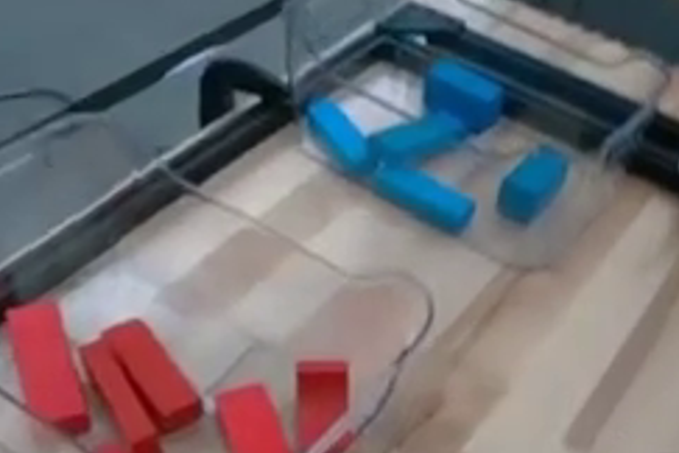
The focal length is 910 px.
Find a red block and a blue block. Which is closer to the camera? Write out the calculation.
Red block: at (51, 387), depth ≈ 49.4 cm
Blue block: at (535, 180), depth ≈ 65.8 cm
Comparison: 49.4 < 65.8
Closer to the camera: red block
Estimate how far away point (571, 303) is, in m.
0.625
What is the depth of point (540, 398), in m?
0.564
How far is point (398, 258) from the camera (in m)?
0.632
